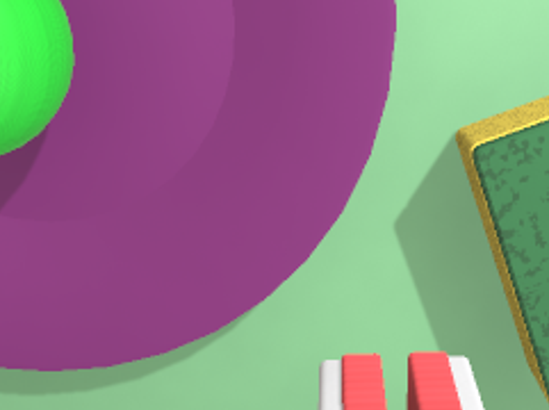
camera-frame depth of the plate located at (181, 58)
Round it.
Looks like 21 cm.
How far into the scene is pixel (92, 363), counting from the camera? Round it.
That's 23 cm.
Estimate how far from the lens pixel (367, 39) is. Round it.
The camera is 19 cm from pixel (367, 39).
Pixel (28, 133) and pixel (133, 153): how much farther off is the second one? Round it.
4 cm farther.
